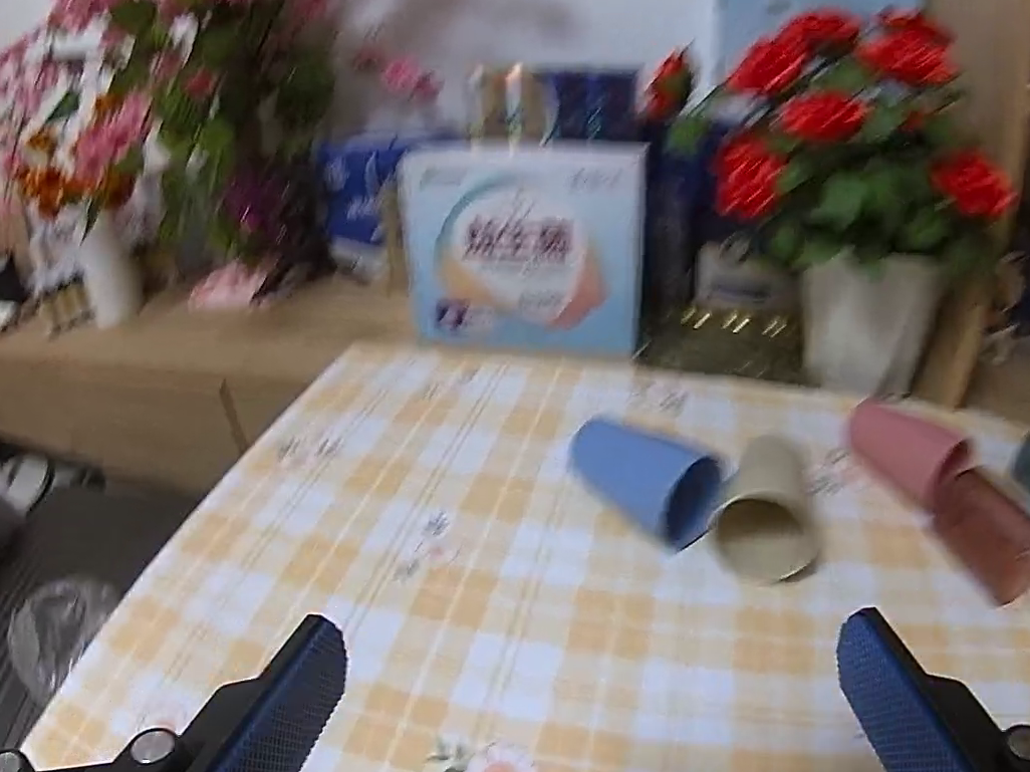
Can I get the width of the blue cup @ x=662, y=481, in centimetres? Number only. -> 6.1
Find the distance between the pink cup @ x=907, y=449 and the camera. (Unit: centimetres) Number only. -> 45.4
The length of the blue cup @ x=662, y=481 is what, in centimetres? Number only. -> 11.7
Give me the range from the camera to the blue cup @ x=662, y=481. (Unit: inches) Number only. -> 15.7
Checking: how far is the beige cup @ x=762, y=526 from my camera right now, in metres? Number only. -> 0.440
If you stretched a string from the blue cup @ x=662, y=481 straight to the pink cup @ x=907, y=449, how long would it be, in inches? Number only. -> 8.6
